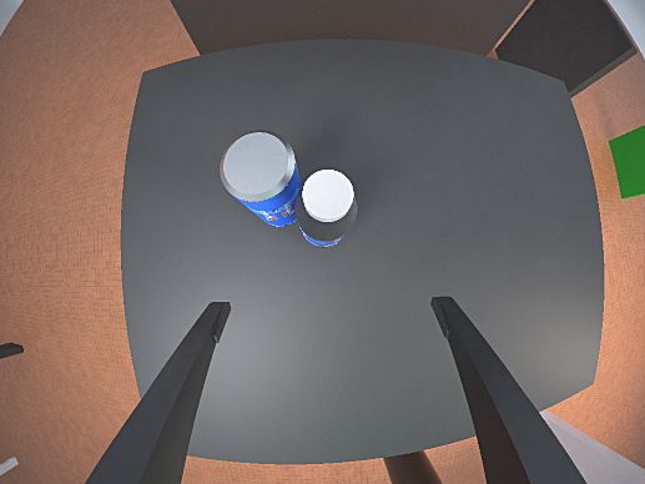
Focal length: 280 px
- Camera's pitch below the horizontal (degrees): 85
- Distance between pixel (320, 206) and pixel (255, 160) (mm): 58
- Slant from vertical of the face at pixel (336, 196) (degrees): 90
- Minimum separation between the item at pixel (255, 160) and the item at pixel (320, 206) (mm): 5
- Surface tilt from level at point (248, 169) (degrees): 0
